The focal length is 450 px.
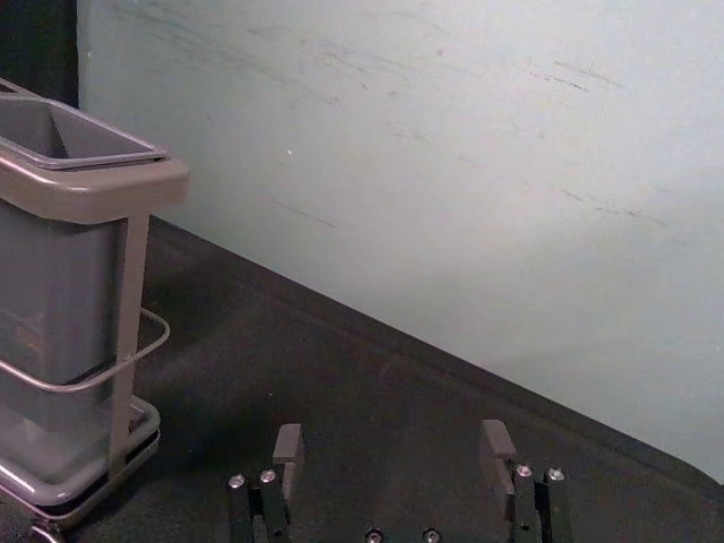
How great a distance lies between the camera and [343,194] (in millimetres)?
722

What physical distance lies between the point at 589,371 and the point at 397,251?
0.36 m

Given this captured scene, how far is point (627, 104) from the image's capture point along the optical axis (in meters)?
0.56

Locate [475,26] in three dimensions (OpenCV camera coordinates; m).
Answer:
(0.149, -0.322, 0.578)

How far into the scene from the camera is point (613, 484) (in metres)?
0.34

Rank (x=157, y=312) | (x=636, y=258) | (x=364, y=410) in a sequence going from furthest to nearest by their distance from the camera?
(x=636, y=258) → (x=157, y=312) → (x=364, y=410)

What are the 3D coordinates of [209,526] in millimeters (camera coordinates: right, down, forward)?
(-76, 128, 222)

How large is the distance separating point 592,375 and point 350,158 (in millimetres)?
512

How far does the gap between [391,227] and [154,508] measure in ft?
1.81

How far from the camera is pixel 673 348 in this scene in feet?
2.13

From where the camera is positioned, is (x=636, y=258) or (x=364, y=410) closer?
(x=364, y=410)

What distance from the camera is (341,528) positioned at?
244 millimetres

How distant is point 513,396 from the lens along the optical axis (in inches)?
15.55

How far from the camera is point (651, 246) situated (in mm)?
608

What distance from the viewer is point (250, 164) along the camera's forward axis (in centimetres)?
75.6

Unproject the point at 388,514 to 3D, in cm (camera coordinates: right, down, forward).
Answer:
(1.6, 14.2, 26.0)

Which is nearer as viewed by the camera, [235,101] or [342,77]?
[342,77]

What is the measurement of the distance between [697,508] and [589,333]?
1.173ft

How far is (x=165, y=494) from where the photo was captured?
0.746 feet

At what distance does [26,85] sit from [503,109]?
782 millimetres

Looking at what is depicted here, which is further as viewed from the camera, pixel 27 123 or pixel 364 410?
pixel 364 410

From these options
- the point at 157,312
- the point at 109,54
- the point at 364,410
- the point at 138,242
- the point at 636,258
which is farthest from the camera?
the point at 109,54

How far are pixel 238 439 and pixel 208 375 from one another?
5.8cm
